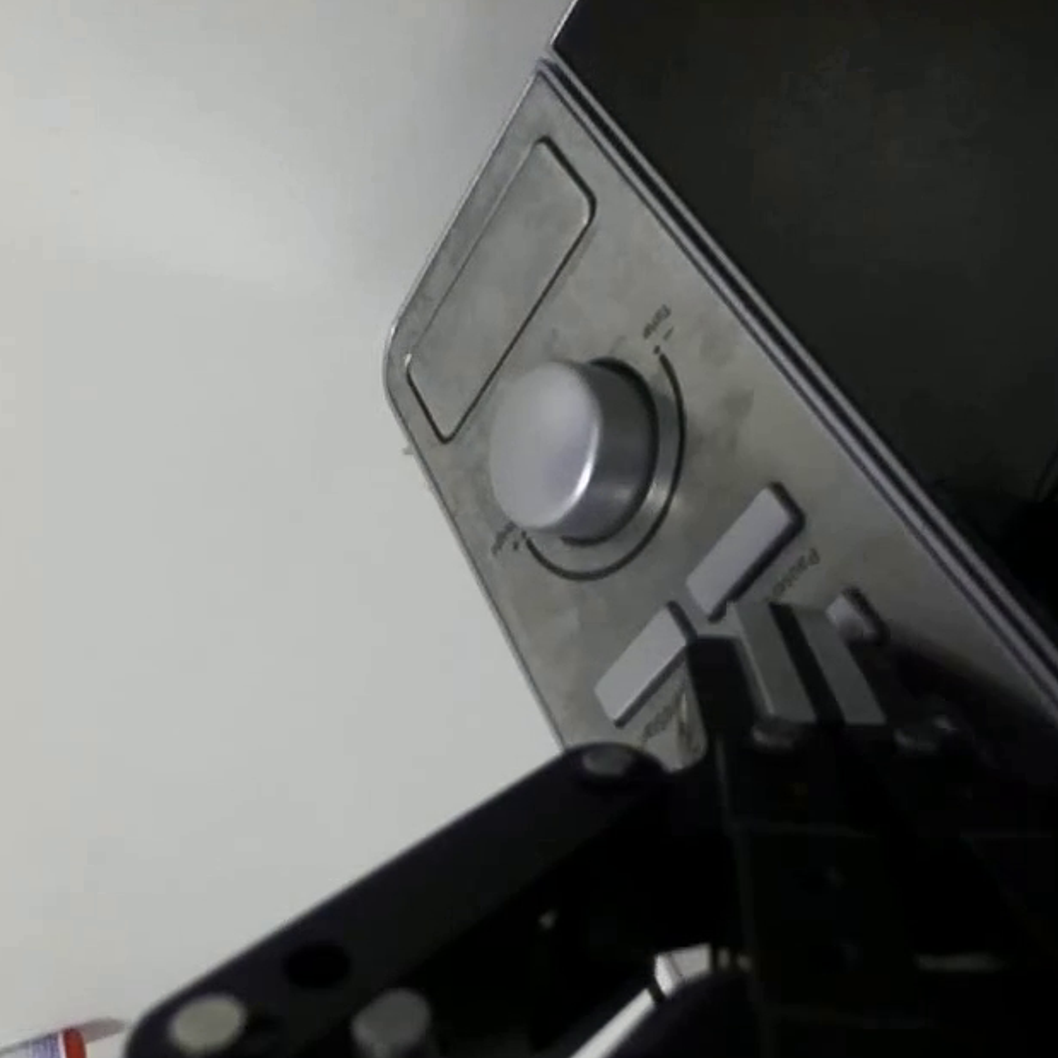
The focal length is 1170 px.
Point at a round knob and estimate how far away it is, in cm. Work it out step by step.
Pixel: (576, 426)
Edge pixels: (560, 536), (582, 365)
Size in the image = √((582 − 560)² + (536 − 365)²) = 172 px
True size ≈ 2.9 cm
Distance = focal length × true size / size in the image = 1170 × 2.9 / 172 = 19.7 cm
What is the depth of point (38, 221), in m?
0.230
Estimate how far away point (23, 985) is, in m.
0.456
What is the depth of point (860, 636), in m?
0.163
